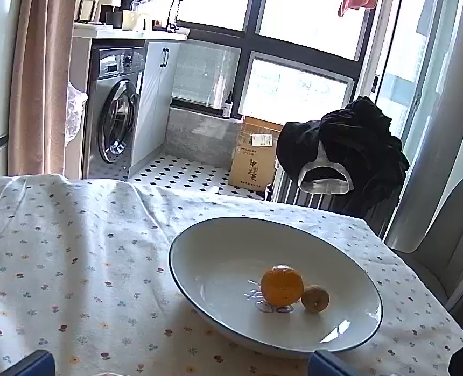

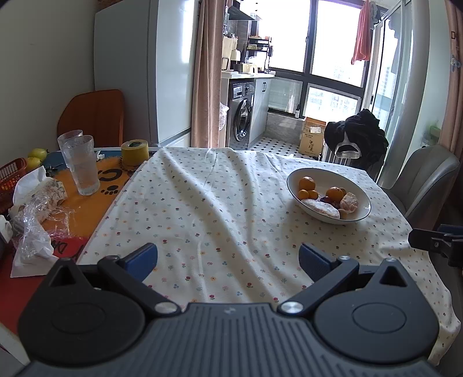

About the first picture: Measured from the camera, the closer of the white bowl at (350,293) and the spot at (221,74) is the white bowl at (350,293).
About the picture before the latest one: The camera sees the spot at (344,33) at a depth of 8.6 feet.
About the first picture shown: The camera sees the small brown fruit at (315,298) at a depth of 1.2 feet.
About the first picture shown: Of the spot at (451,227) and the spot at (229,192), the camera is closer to the spot at (451,227).
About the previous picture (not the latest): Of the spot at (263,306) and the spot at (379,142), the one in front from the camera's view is the spot at (263,306).
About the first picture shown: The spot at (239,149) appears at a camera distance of 8.6 feet.
